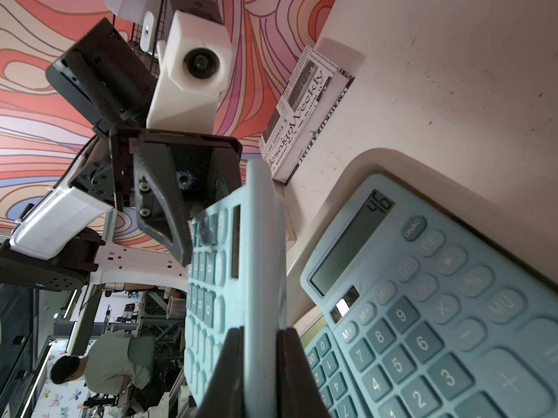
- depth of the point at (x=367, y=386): 16 centimeters
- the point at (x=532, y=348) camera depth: 11 centimeters
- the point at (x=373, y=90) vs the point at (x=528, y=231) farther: the point at (x=373, y=90)
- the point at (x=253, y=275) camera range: 8 centimeters
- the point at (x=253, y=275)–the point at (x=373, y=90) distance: 41 centimeters
